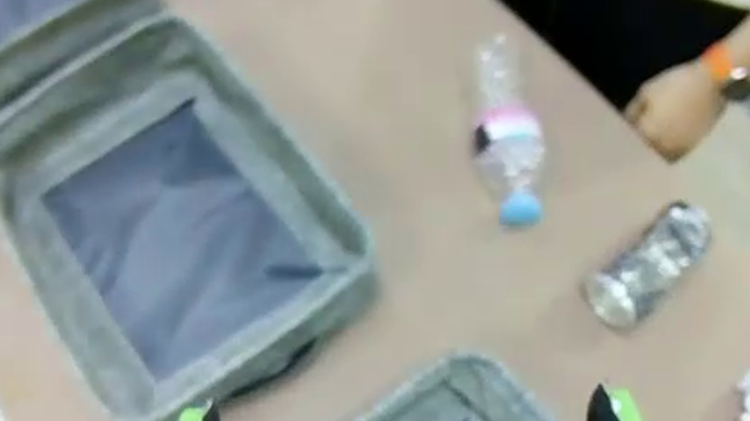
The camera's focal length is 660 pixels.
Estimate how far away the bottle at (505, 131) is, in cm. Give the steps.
True size ~ 5.4 cm
Edge pixels: (476, 131), (541, 131)
Size in pixels = 541 - 476 = 65 px
Depth = focal length * true size / size in pixels = 660 * 5.4 / 65 = 54.8 cm
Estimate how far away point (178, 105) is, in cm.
56.0
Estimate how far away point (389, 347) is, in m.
0.496
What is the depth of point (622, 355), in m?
0.503
